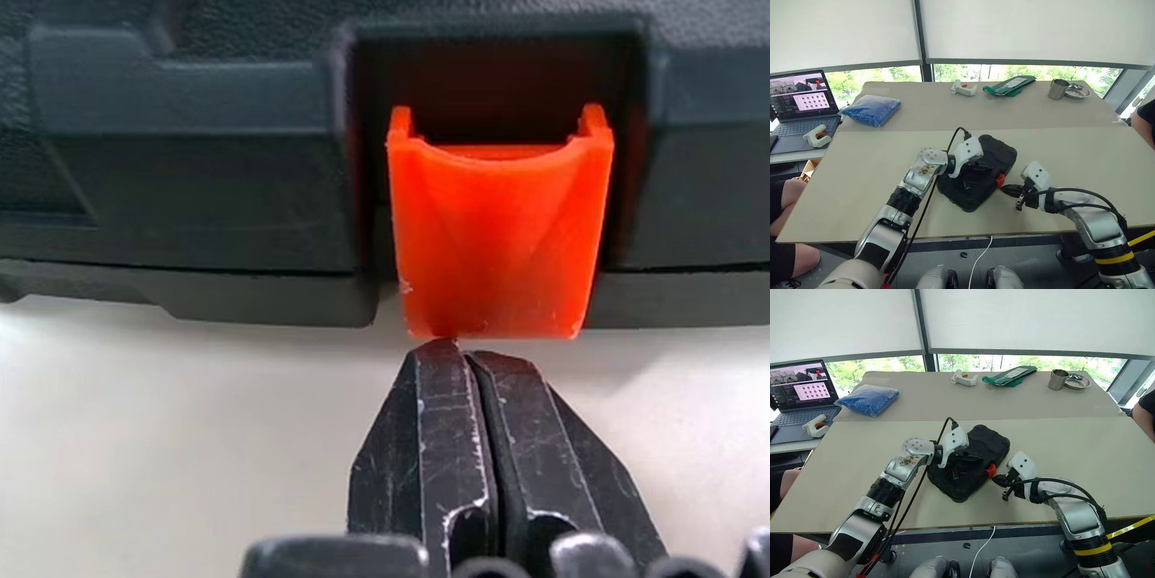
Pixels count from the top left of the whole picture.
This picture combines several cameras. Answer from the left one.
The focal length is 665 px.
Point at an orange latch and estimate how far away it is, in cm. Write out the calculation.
Position in the image: (502, 224)
Edge pixels: (394, 222), (605, 220)
Apparent size = sqrt((605 - 394)**2 + (222 - 220)**2) = 211 px
Physical size ~ 2.7 cm
Distance = focal length * physical size / apparent size = 665 * 2.7 / 211 = 8.5 cm
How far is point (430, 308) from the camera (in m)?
0.092
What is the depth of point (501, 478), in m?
0.068
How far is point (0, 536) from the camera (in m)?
0.119
